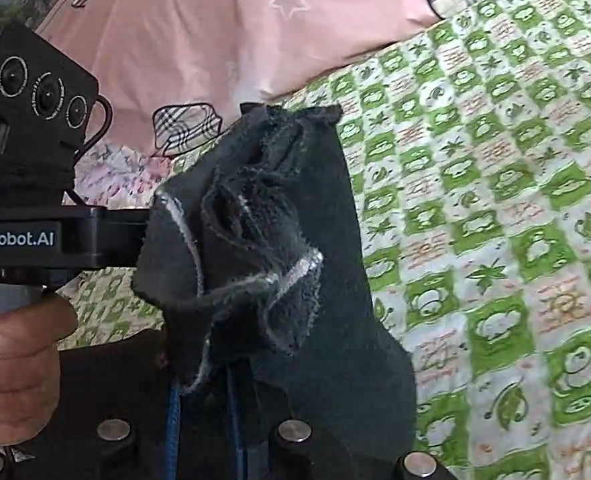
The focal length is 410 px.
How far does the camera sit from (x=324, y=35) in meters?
0.55

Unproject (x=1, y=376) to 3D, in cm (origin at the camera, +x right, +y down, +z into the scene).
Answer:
(-12.5, 6.1, 13.9)

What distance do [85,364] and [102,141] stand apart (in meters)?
0.62

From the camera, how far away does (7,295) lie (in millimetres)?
145

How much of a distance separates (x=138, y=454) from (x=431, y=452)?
16.5cm

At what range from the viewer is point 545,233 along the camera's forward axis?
23.5cm

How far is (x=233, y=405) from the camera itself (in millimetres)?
88

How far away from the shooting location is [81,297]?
1.962 feet

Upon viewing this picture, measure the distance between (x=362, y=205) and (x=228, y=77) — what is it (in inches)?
14.72

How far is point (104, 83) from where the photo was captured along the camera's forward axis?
2.286 ft

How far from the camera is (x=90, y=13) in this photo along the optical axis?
2.210ft

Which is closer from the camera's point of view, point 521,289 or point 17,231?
point 17,231

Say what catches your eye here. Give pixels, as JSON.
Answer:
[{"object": "green-and-white checked quilt", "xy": [573, 238]}]

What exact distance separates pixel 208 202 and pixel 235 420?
53 millimetres

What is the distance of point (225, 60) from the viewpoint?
62.5 centimetres

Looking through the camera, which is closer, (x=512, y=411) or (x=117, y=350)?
(x=512, y=411)

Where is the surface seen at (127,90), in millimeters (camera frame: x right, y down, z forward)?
(-308, -288, 700)
